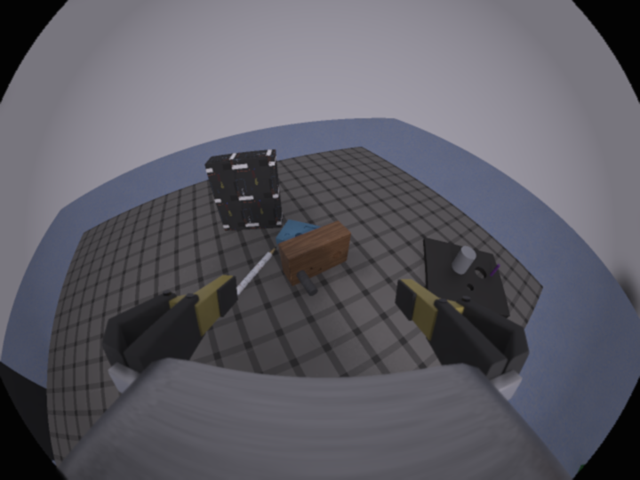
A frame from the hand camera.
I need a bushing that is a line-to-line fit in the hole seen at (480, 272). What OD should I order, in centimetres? 3.2 centimetres
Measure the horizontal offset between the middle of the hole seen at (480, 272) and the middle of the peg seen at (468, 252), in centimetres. 5.7 centimetres
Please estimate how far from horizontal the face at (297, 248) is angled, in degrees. 0°
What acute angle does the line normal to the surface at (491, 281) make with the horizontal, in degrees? 89°
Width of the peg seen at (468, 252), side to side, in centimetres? 3.4 centimetres
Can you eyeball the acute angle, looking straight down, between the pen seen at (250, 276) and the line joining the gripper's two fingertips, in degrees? 63°
